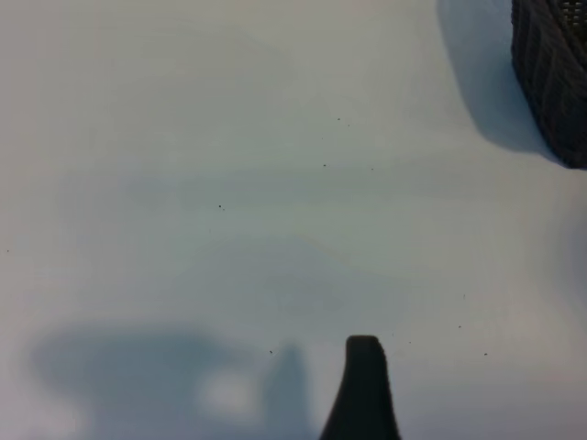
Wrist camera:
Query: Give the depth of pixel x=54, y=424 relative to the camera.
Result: 0.195 m or so.
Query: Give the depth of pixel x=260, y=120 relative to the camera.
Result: 0.287 m or so.
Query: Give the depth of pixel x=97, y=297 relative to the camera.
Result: 0.224 m or so.
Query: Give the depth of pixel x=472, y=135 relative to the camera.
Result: 0.282 m or so.
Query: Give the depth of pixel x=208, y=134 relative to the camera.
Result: 0.280 m or so.
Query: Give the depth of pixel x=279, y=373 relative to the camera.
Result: 0.207 m or so.
